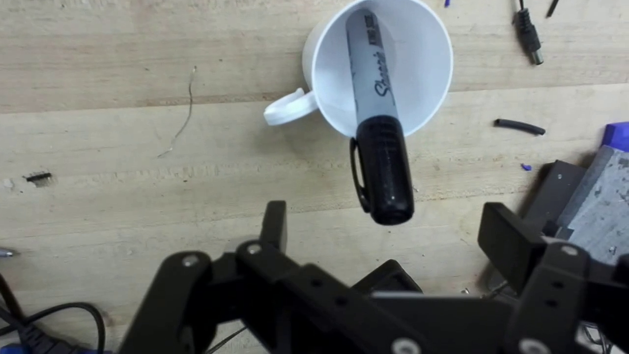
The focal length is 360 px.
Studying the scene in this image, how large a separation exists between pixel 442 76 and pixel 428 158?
11.6cm

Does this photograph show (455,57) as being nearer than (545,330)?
No

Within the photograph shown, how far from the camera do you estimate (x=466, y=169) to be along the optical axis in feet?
1.00

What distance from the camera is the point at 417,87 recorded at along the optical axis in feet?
0.67

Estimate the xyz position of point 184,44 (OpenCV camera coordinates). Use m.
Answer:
(-0.087, -0.088, 0.236)

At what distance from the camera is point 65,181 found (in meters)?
0.26

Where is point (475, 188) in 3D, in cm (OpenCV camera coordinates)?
(13.8, 0.9, 31.4)

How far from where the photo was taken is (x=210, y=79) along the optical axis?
24.7cm

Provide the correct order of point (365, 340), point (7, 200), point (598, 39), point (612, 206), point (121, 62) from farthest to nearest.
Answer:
1. point (612, 206)
2. point (598, 39)
3. point (7, 200)
4. point (121, 62)
5. point (365, 340)

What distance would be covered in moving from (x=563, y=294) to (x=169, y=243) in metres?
0.27

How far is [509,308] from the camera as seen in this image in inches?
3.56

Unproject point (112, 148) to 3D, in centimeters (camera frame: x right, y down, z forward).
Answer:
(-14.4, -2.1, 25.5)

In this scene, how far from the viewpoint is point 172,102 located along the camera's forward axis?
24.9 centimetres

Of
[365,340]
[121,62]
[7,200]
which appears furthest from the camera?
[7,200]

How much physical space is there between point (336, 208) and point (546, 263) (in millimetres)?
202

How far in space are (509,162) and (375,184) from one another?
0.673ft

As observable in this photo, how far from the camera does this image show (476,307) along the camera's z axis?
9.3 centimetres

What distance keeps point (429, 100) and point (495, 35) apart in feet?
0.38

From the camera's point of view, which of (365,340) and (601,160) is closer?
(365,340)

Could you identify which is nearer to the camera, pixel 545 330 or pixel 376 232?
pixel 545 330

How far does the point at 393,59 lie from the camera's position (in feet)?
0.71

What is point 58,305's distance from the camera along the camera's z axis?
0.29 meters

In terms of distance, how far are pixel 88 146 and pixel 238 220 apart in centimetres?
11.8
